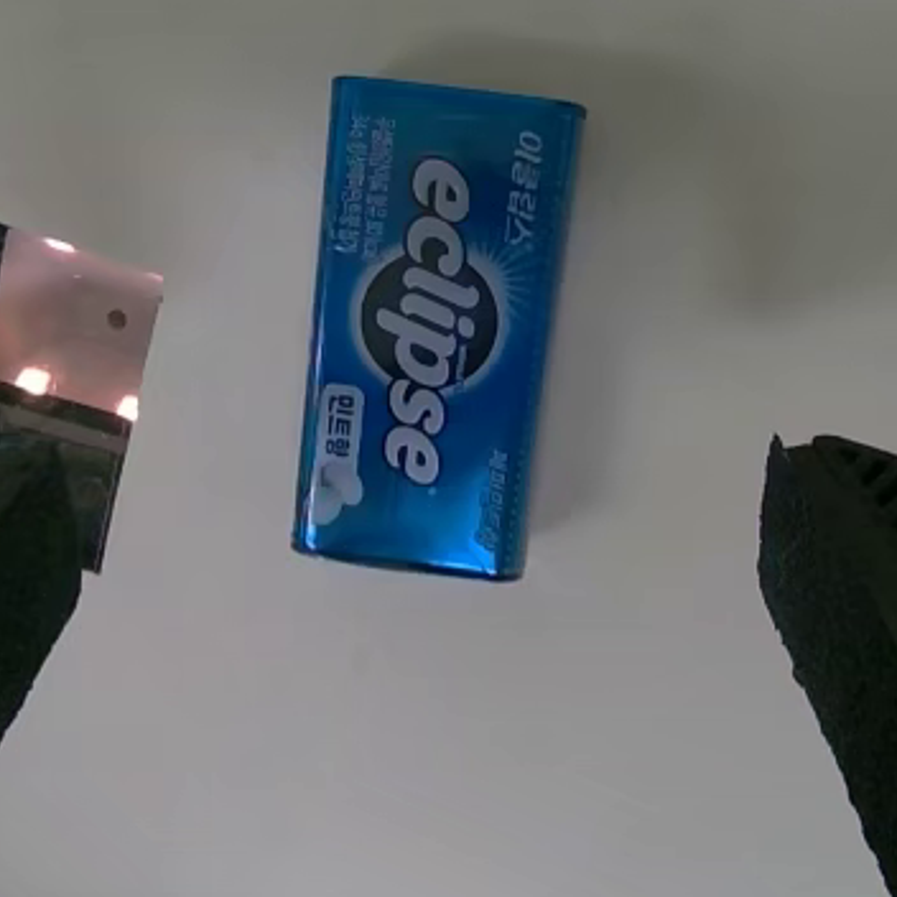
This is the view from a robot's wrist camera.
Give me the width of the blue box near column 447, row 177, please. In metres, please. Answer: Probably around 0.037 metres.
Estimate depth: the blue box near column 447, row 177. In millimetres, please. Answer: It's about 153 millimetres away.
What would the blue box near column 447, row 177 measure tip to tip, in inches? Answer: Roughly 3.0 inches at its longest.
